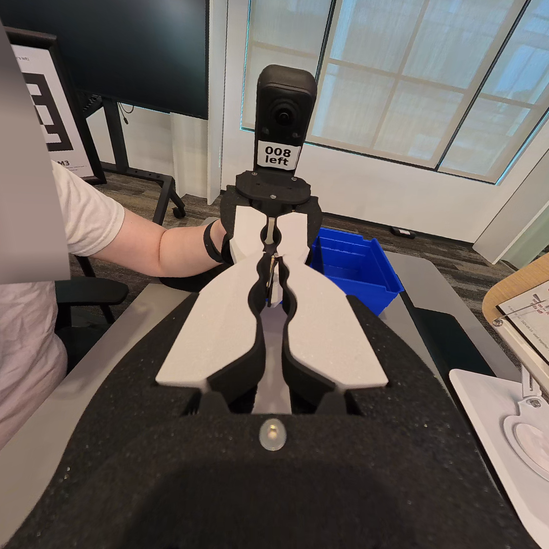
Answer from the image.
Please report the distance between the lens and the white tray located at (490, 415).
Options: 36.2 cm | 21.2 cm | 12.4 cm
36.2 cm

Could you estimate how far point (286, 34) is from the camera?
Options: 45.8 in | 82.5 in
82.5 in

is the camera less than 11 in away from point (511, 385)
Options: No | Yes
No

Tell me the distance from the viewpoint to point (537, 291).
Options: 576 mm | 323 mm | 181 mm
323 mm

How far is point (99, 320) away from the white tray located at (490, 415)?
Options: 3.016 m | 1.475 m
1.475 m

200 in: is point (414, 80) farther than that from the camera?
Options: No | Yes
No

